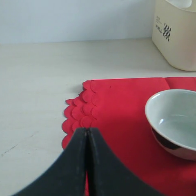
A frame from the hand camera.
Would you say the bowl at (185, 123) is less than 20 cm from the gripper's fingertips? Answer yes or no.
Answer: No.
